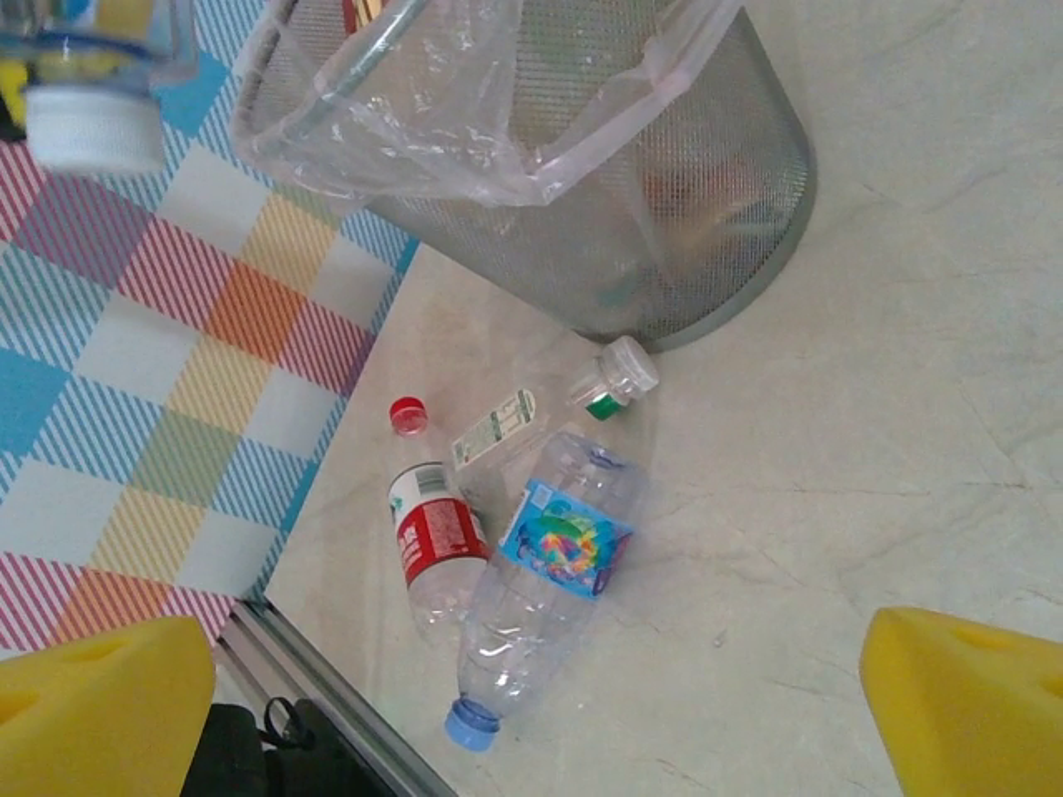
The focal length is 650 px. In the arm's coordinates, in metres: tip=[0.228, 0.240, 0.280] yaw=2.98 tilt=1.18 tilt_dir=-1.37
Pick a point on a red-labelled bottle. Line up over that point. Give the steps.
Red-labelled bottle: at (432, 540)
Going straight down, the gripper lands at: (966, 761)
Offset right in the image ≈ -0.269 m
Offset up in the image ≈ 0.150 m
Image right, in the arm's axes = (cos(yaw), sin(yaw)) = (cos(2.98), sin(2.98)) = (-0.987, 0.161)
Image up, in the arm's axes = (-sin(yaw), cos(yaw)) = (-0.161, -0.987)
Move = offset right · image right + offset up · image up = -0.269 · (-0.987, 0.161) + 0.150 · (-0.161, -0.987) = (0.241, -0.191) m
Target = tip + move = (0.228, 0.240) + (0.241, -0.191) = (0.469, 0.049) m
Length of the move = √(0.241² + (-0.191)²) = 0.308 m
Lined up before the move (within 0.02 m)? 0.308 ≥ 0.02, so no
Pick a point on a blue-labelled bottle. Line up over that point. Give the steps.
Blue-labelled bottle: at (557, 557)
Going straight down, the gripper lands at: (966, 761)
Offset right in the image ≈ -0.159 m
Offset up in the image ≈ 0.110 m
Image right, in the arm's axes = (cos(yaw), sin(yaw)) = (cos(2.98), sin(2.98)) = (-0.987, 0.161)
Image up, in the arm's axes = (-sin(yaw), cos(yaw)) = (-0.161, -0.987)
Move = offset right · image right + offset up · image up = -0.159 · (-0.987, 0.161) + 0.110 · (-0.161, -0.987) = (0.139, -0.134) m
Target = tip + move = (0.228, 0.240) + (0.139, -0.134) = (0.367, 0.106) m
Length of the move = √(0.139² + (-0.134)²) = 0.193 m
Lined up before the move (within 0.02 m)? 0.193 ≥ 0.02, so no
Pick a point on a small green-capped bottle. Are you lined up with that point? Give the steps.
Small green-capped bottle: at (610, 382)
Going straight down, the gripper lands at: (966, 761)
Offset right in the image ≈ -0.123 m
Offset up in the image ≈ 0.223 m
Image right, in the arm's axes = (cos(yaw), sin(yaw)) = (cos(2.98), sin(2.98)) = (-0.987, 0.161)
Image up, in the arm's axes = (-sin(yaw), cos(yaw)) = (-0.161, -0.987)
Move = offset right · image right + offset up · image up = -0.123 · (-0.987, 0.161) + 0.223 · (-0.161, -0.987) = (0.085, -0.240) m
Target = tip + move = (0.228, 0.240) + (0.085, -0.240) = (0.313, 0.000) m
Length of the move = √(0.085² + (-0.240)²) = 0.255 m
Lined up (within 0.02 m)? 0.255 ≥ 0.02, so no
